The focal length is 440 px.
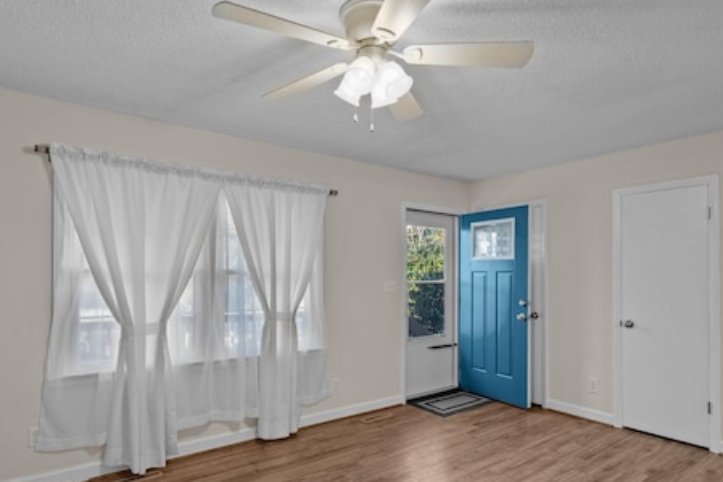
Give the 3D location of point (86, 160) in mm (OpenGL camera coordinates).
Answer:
(-1724, 495, -2804)

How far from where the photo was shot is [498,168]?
448 cm

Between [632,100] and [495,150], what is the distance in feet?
3.86

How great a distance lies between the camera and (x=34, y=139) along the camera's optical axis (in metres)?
2.71

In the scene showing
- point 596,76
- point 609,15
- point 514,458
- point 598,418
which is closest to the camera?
point 609,15

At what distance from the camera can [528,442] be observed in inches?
133

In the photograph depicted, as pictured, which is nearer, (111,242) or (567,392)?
(111,242)

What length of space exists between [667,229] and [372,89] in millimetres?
2981

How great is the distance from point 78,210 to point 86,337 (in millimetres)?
801

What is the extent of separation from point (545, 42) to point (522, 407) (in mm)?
3384

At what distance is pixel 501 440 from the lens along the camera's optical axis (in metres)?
3.42

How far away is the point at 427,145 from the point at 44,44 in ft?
8.43

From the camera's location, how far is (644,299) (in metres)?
3.65

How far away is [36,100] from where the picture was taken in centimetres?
273

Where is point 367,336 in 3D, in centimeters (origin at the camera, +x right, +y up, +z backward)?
(6, -91, -416)

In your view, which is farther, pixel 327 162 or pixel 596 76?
pixel 327 162

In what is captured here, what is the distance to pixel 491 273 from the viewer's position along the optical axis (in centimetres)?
465

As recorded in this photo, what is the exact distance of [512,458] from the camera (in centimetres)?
309

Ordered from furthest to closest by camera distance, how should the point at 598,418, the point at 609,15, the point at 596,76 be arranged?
the point at 598,418
the point at 596,76
the point at 609,15

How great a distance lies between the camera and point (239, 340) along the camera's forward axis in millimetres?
3338

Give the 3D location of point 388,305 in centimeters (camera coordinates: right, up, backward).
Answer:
(27, -65, -434)

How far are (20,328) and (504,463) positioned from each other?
3.23 meters
